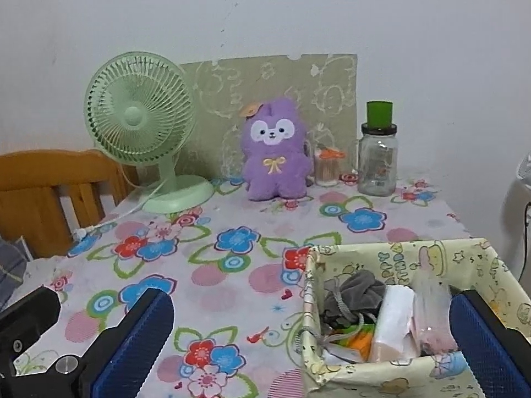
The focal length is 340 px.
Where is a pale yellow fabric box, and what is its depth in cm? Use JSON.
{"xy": [415, 314], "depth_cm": 28.4}
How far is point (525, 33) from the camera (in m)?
0.674
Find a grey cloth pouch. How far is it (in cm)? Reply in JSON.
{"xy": [350, 293], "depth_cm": 29.4}
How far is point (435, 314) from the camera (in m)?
0.279
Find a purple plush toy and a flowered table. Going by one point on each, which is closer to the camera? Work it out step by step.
Purple plush toy: pixel (274, 158), depth ≈ 66.8 cm
Flowered table: pixel (231, 259), depth ≈ 49.4 cm
Comparison: 49.4 < 66.8
Closer to the camera: flowered table
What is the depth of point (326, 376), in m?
0.198
